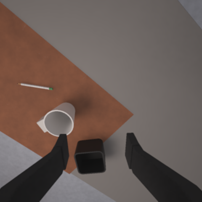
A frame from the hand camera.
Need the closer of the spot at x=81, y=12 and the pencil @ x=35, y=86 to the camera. the spot at x=81, y=12
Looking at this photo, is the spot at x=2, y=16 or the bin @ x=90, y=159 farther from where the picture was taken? the bin @ x=90, y=159
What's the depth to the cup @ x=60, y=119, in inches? 15.8 in
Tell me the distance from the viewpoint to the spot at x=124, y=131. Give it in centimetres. 44.9 cm
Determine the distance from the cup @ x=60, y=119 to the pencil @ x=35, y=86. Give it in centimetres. 13.5 cm
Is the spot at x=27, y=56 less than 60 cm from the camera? yep
